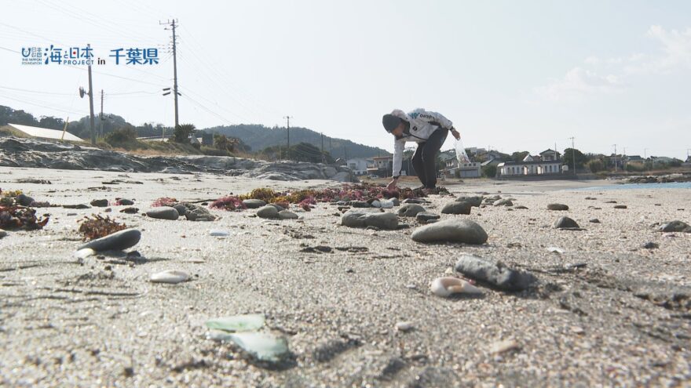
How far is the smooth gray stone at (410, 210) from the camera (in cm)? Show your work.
Edges: (398, 210), (425, 210)
Physical size ≈ 30.4 cm
Size in the image = 425 - 398 = 27 px
Focal length ≈ 460 px
Distance = focal length · physical size / size in the image = 460 · 30.4 / 27 = 517.9 cm
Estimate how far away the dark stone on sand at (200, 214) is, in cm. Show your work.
Edges: (184, 215), (214, 216)
Physical size ≈ 29.3 cm
Size in the image = √((214 - 184)² + (216 - 215)²) = 30 px
Distance = focal length · physical size / size in the image = 460 · 29.3 / 30 = 449.3 cm
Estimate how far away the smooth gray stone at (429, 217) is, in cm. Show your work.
Edges: (415, 218), (440, 216)
Physical size ≈ 24.3 cm
Size in the image = √((440 - 415)² + (218 - 216)²) = 25 px
Distance = focal length · physical size / size in the image = 460 · 24.3 / 25 = 447.1 cm
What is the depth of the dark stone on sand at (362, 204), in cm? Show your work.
Edges: (349, 203), (371, 204)
Physical size ≈ 31.7 cm
Size in the image = √((371 - 349)² + (204 - 203)²) = 22 px
Distance = focal length · physical size / size in the image = 460 · 31.7 / 22 = 662.8 cm
